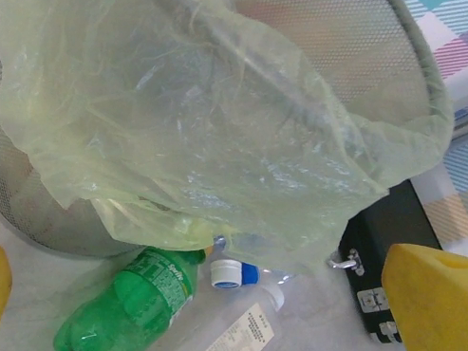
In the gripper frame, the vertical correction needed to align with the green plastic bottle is 17.6 cm down.
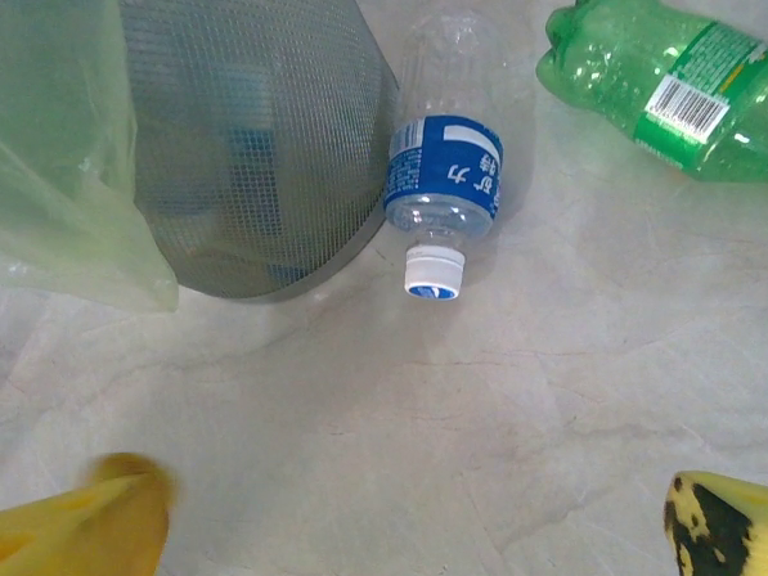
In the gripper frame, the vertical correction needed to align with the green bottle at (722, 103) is 5.7 cm up.
